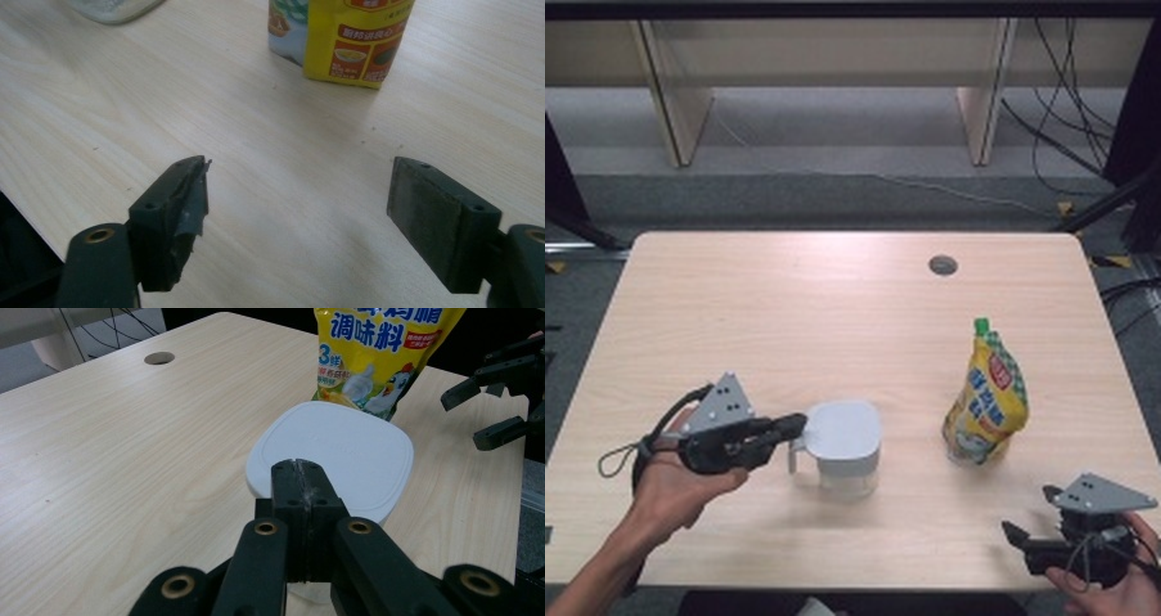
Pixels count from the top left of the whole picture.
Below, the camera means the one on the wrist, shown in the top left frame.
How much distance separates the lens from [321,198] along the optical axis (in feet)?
0.438

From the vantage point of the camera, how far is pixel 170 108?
0.162 m

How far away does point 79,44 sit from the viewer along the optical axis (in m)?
0.191

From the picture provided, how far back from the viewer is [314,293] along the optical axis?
114mm

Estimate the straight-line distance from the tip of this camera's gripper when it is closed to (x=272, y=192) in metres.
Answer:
0.027

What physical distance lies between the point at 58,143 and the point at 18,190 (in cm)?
2.9

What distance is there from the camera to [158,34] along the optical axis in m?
0.194

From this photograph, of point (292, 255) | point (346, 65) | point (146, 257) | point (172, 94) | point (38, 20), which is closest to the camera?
point (146, 257)

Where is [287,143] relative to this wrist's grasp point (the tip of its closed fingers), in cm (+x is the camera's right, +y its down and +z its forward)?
(-0.1, -1.2, 3.6)

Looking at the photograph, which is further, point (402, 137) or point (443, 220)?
point (402, 137)

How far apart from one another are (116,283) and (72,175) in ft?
0.400

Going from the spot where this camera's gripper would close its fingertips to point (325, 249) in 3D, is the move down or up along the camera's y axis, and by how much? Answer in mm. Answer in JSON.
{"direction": "down", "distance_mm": 35}

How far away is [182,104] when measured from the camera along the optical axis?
0.163m

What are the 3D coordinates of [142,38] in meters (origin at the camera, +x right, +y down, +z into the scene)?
(-0.090, -0.079, 0.192)

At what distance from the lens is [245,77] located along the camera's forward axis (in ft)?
0.565

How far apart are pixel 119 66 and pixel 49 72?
1.77 inches

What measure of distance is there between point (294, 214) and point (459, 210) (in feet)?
0.241

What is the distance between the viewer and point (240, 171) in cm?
14.1

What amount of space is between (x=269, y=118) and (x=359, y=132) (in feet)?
0.163

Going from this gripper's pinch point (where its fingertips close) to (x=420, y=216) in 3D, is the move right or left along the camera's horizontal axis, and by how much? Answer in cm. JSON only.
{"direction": "right", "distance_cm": 3.5}

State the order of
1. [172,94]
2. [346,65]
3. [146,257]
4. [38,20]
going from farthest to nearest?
[38,20] → [172,94] → [346,65] → [146,257]

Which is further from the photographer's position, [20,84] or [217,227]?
[20,84]

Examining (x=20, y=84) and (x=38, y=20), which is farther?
(x=38, y=20)

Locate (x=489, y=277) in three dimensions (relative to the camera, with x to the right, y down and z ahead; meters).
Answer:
(0.052, 0.030, 0.066)

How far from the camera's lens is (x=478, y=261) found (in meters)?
0.067

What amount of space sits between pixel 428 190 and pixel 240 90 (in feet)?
0.392

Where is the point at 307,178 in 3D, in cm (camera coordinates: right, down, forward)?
(1.8, 1.3, 13.9)
